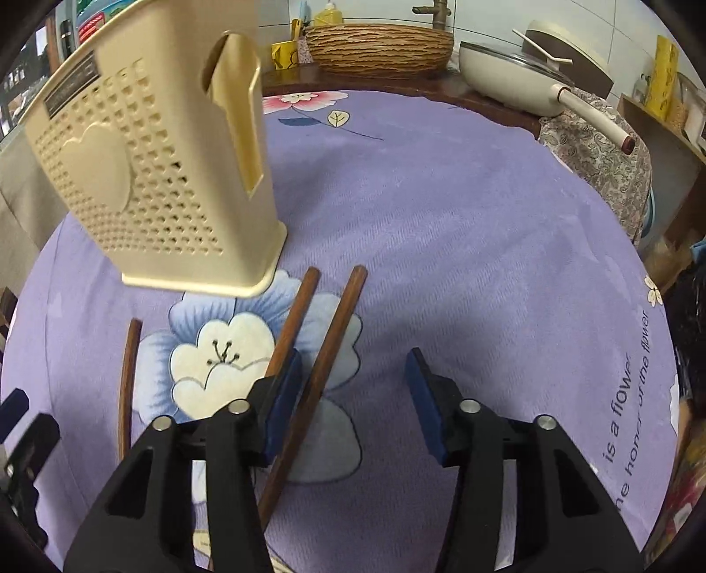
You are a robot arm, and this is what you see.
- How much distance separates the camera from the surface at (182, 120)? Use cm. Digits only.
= 6.3
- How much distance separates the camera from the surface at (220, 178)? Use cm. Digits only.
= 9.1
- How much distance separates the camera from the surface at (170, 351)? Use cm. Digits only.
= 12.6
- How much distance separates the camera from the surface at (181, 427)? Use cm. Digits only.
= 6.6
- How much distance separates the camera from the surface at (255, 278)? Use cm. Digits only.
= 14.5
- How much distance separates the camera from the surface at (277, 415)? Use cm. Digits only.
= 7.9
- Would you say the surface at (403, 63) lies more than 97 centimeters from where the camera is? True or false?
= False
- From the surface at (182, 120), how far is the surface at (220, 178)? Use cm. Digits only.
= 3.1
